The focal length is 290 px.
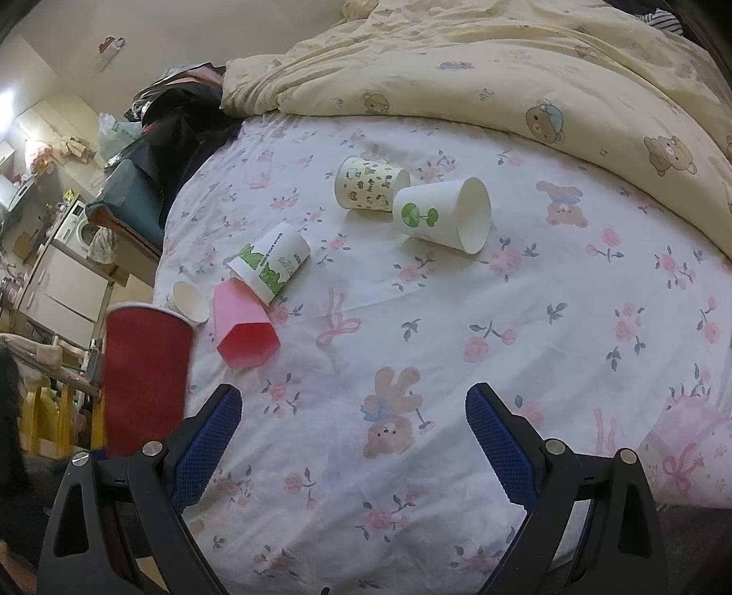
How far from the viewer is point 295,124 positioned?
0.589 metres

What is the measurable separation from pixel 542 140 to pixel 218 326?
16.81 inches

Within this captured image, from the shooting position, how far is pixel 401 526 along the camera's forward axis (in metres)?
0.167

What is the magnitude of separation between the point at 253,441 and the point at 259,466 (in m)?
0.028

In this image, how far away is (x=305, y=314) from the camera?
315mm

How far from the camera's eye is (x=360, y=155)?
426mm

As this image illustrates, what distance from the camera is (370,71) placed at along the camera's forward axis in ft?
1.364

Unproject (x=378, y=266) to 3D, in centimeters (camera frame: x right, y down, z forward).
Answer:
(1.3, -3.3, 31.1)

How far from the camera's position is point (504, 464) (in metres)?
0.075

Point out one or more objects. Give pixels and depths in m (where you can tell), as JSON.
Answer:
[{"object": "cream quilt", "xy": [508, 60]}, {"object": "white paper cup", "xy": [442, 215], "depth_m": 0.242}]

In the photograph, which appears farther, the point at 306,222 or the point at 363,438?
the point at 306,222

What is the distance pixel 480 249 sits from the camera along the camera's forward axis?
269 mm

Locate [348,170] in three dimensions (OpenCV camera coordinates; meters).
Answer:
(-0.019, -0.148, 0.320)

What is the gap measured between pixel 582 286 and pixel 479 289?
98mm

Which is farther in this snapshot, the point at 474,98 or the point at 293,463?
the point at 474,98

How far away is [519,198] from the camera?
0.878ft

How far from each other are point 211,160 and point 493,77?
2.387ft

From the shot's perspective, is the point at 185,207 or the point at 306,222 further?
the point at 185,207
